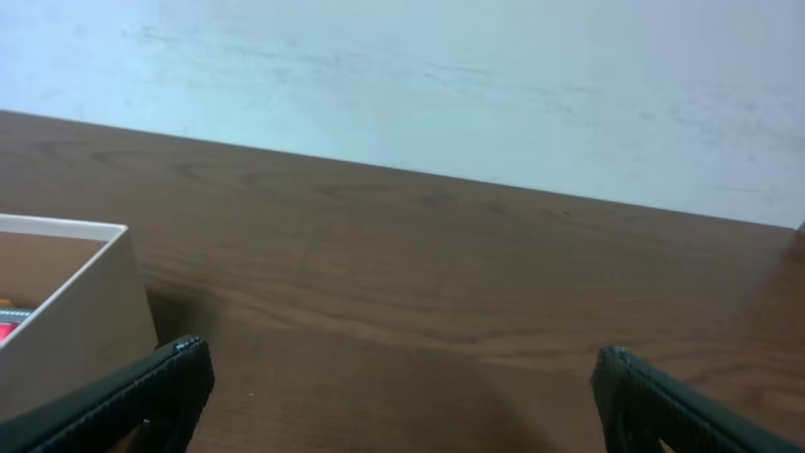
### Where is the box @ (91, 274) left-right relative to the gripper fingers, and how far? Tell me briefly.
Measured sideways from the fingers, the position of the box @ (91, 274) is 6.4 inches left.

### what is distance of the box @ (91, 274) to the camera
Tell me briefly.
From where the picture was taken, the box @ (91, 274) is about 8.4 inches away.

